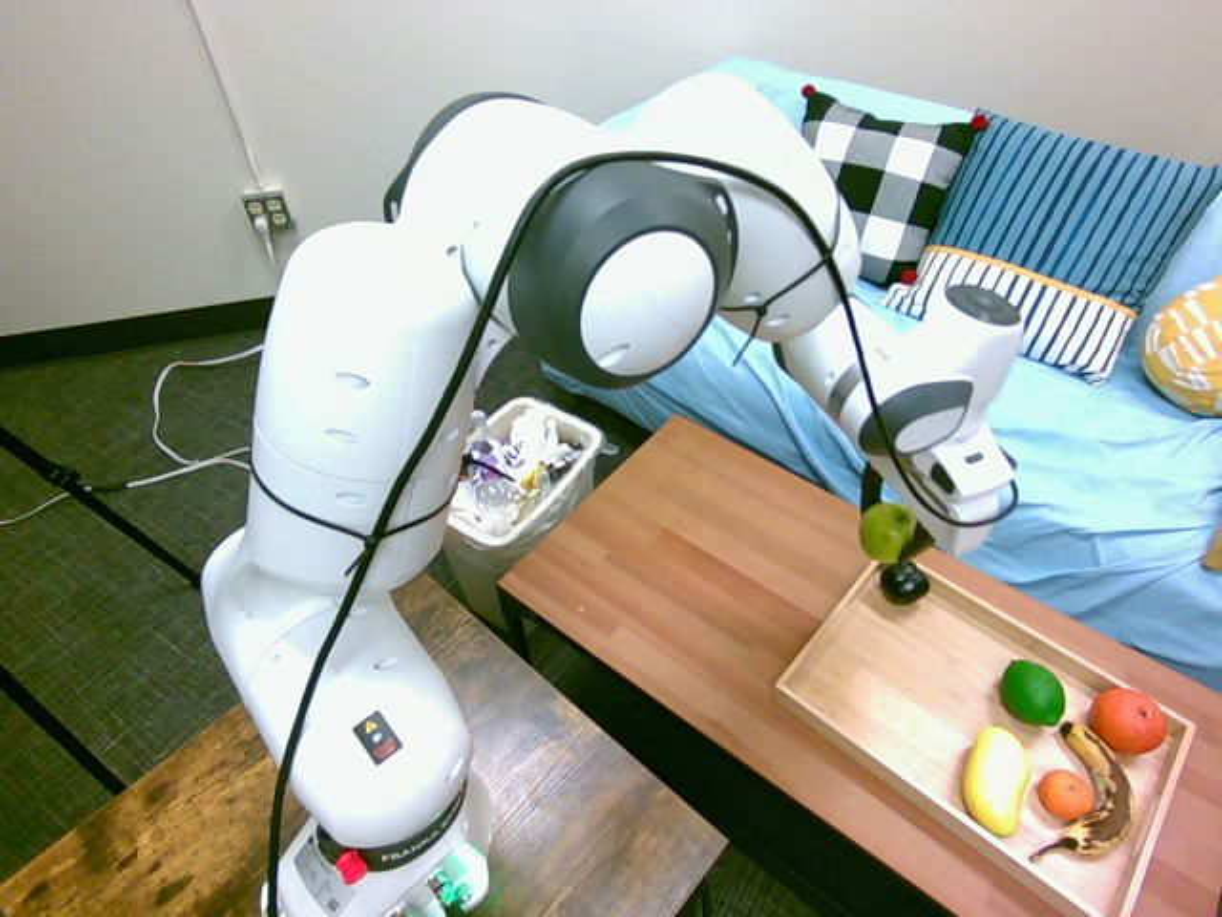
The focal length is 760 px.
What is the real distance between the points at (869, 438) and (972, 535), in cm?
18.4
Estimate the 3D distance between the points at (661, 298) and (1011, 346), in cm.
44.1
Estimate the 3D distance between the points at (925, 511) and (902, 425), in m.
0.195
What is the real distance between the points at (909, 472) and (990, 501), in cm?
9.0
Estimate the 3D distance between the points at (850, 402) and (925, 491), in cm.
19.2
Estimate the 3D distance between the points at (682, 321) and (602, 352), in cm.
4.0
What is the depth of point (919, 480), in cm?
79.0
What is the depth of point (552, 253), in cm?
33.3
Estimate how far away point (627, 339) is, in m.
0.345
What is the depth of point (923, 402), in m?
0.630
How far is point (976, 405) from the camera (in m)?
0.685
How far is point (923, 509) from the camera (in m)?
0.794
